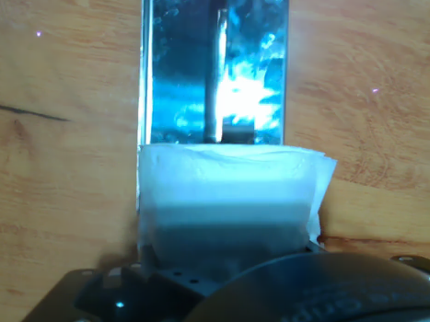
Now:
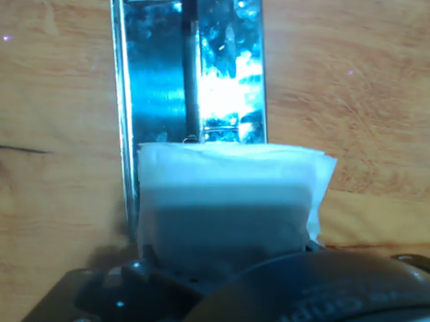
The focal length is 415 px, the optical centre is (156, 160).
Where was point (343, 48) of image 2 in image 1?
[367, 41]
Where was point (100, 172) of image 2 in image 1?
[118, 144]
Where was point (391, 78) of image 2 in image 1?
[413, 75]
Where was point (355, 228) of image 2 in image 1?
[367, 221]
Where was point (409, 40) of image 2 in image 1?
out of view
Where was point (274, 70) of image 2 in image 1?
[297, 58]
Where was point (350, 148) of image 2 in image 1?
[367, 140]
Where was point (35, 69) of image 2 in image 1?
[63, 39]
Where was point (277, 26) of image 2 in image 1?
[303, 15]
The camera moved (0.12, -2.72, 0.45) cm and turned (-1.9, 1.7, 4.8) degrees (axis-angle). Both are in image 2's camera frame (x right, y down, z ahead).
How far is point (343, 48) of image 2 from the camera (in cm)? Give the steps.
Same point in image 1: (367, 41)
Lens distortion: small
Corrected for the turn = (367, 41) rotated by (1.9, -1.7, -4.8) degrees = (343, 11)
Shift in y = 11 - 48 = -37 px
Pixels from centre = 11 - 160 = -149 px
Depth = (focal length · move down - pixels from centre · move ahead) / shift = (415 · (-2.72) - (-149) · 0.45) / (-37) = (-1128.8 - (-67.05)) / (-37) = -1061.75 / (-37) = 28.7 cm
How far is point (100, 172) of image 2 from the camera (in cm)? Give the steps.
Same point in image 1: (118, 144)
Lens distortion: small
Corrected for the turn = (118, 144) rotated by (1.9, -1.7, -4.8) degrees = (104, 134)
Shift in y = 134 - 172 = -38 px
Pixels from centre = 134 - 160 = -26 px
Depth = (focal length · move down - pixels from centre · move ahead) / shift = (415 · (-2.72) - (-26) · 0.45) / (-38) = (-1128.8 - (-11.7)) / (-38) = -1117.1 / (-38) = 29.4 cm
